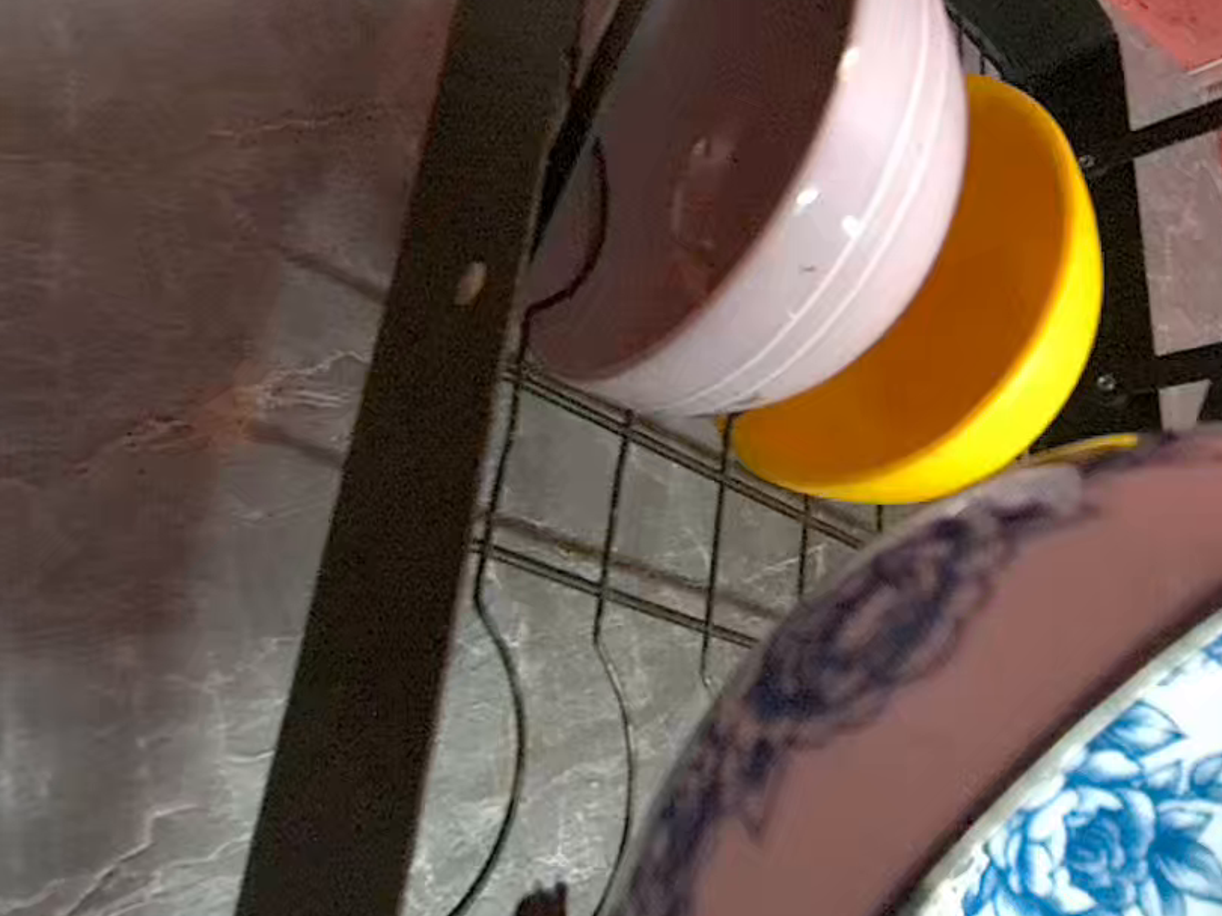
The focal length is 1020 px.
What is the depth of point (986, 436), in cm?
22.8
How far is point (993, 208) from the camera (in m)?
0.24
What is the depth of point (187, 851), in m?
0.19
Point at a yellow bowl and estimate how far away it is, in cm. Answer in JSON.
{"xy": [954, 393], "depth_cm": 23.0}
